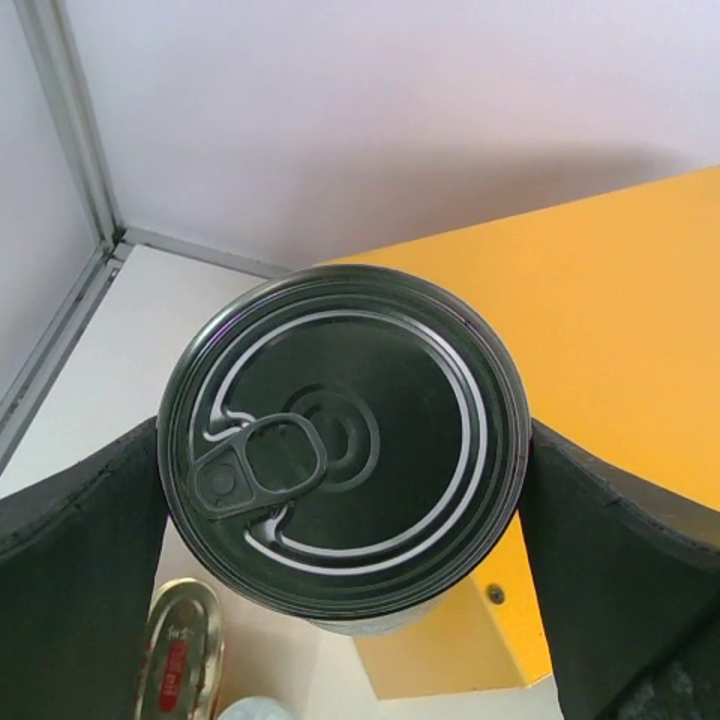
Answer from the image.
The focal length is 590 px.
A gripper closing on the metal can located at x=345, y=423 needs an opening of about 8.1 centimetres.
Depth-wise, of the metal can located at x=345, y=423 and the small can located at x=179, y=675, the nearer is the metal can.
